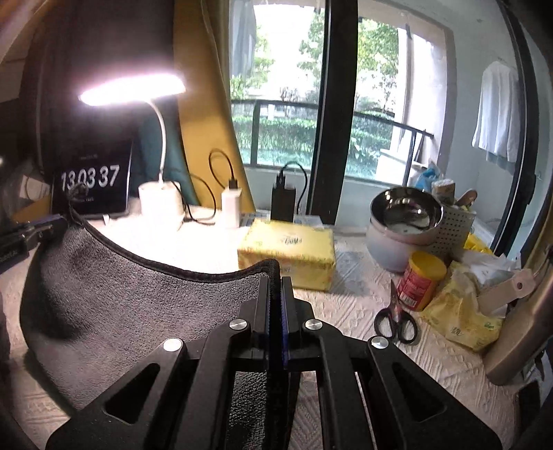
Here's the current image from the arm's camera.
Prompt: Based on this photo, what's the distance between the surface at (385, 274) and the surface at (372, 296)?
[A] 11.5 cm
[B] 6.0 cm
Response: B

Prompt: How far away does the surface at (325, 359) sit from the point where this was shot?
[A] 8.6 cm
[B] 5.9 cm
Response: B

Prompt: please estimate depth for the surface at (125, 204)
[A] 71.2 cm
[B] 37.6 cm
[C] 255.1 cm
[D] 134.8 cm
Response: B

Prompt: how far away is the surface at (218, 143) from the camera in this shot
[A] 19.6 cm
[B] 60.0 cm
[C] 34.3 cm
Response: C

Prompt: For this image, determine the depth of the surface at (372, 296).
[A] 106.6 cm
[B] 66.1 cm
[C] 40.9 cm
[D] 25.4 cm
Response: D

